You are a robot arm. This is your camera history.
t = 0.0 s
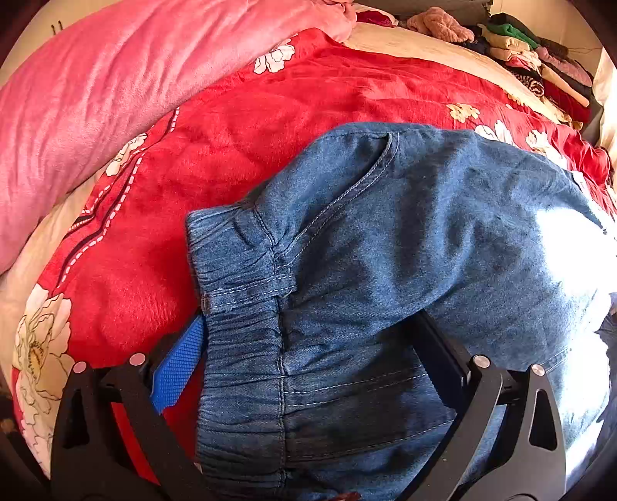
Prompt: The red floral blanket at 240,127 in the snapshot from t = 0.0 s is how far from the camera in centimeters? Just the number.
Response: 17.0

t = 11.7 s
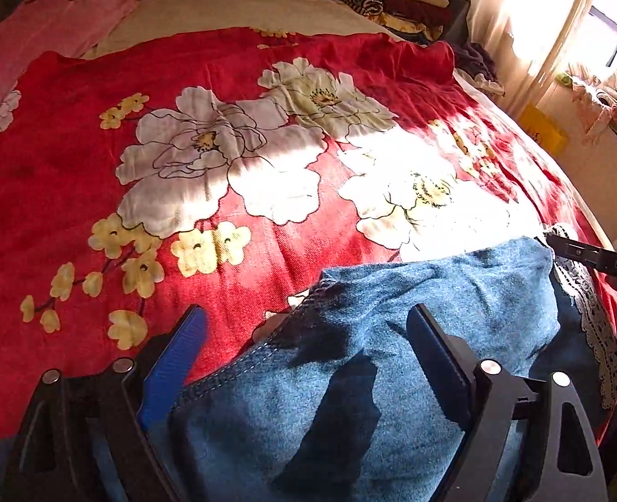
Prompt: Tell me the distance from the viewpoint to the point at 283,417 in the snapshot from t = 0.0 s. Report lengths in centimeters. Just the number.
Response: 6.8

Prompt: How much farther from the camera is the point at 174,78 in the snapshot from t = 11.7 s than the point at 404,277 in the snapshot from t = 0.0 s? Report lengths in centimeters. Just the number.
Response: 11.4

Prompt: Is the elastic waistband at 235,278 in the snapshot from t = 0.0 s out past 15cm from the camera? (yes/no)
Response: no

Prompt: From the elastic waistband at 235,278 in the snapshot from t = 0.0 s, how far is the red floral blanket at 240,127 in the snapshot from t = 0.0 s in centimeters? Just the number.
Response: 13.6

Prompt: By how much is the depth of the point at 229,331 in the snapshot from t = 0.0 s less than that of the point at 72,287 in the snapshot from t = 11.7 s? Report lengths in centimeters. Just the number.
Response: 3.0

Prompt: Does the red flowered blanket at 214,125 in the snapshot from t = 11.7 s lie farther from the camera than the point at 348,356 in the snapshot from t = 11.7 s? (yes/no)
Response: yes

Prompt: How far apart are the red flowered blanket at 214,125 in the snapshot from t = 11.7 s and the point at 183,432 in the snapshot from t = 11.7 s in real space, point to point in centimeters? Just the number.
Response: 20.9

